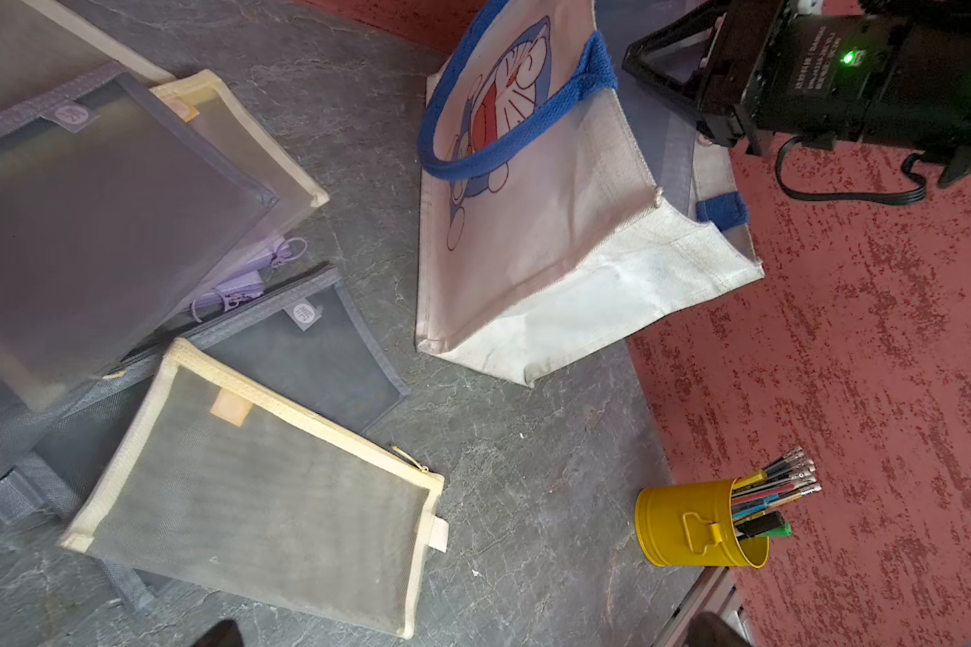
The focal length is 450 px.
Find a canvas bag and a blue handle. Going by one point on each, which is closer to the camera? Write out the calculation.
Canvas bag: at (558, 252), depth ≈ 30.7 cm
Blue handle: at (593, 78), depth ≈ 26.0 cm
Compare the depths: 26.0 < 30.7
Answer: blue handle
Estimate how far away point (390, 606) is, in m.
0.337
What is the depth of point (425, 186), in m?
0.467
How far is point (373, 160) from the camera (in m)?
0.437
